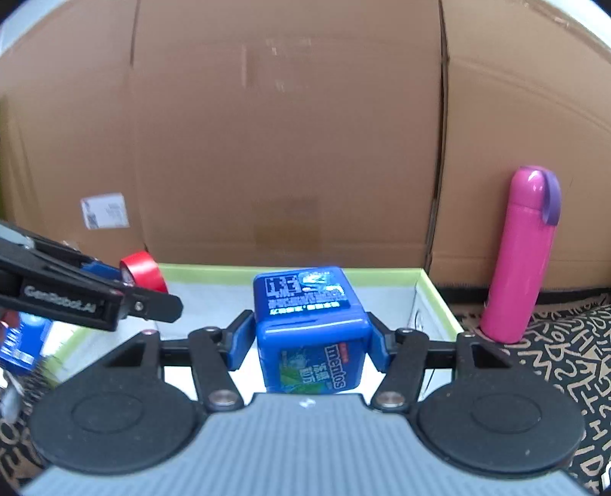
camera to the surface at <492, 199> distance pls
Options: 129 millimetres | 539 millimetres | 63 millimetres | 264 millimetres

264 millimetres

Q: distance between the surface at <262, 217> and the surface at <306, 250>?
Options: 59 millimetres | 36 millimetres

59 millimetres

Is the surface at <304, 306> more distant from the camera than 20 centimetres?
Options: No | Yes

No

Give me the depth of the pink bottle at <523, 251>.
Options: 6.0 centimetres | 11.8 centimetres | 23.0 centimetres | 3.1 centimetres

23.0 centimetres

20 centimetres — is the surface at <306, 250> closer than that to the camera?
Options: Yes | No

No

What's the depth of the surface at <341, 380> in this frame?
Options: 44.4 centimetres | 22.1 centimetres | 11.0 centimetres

11.0 centimetres

